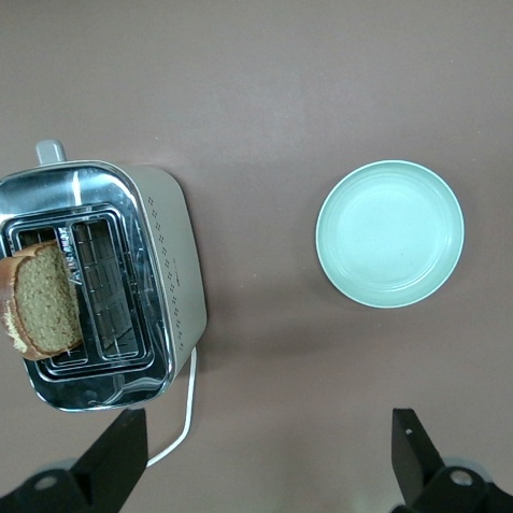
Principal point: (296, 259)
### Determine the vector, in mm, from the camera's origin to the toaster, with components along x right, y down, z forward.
(-170, -37, 393)

